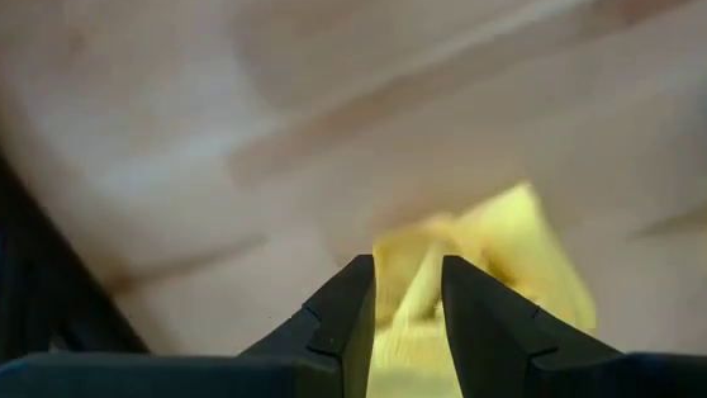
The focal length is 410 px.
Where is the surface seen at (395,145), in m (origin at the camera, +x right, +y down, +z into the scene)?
(0.016, -0.021, 0.157)

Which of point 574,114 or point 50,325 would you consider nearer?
point 574,114

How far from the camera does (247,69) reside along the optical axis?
151 mm

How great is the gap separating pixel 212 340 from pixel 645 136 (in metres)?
0.20

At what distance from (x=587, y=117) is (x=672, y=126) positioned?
0.109 ft

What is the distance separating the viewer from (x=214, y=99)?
15.5cm

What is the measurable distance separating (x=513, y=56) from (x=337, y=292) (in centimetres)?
11.1

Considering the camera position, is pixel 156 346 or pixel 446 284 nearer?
pixel 446 284

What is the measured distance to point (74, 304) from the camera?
0.18m

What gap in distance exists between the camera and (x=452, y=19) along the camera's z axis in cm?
14.0

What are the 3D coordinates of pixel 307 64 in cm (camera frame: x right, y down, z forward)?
(-1.6, -4.8, 14.9)

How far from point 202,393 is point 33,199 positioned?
18.2 cm

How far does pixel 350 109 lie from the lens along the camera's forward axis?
0.15 m

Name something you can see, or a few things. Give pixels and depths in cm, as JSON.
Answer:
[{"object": "wood table", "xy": [221, 88], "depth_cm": 15.4}, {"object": "crumpled yellow towel", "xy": [499, 259], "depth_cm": 16.1}]

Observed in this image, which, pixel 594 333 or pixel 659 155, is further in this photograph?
pixel 594 333

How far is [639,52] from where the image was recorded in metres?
0.14

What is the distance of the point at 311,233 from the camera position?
0.565ft

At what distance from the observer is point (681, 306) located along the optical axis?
0.17m
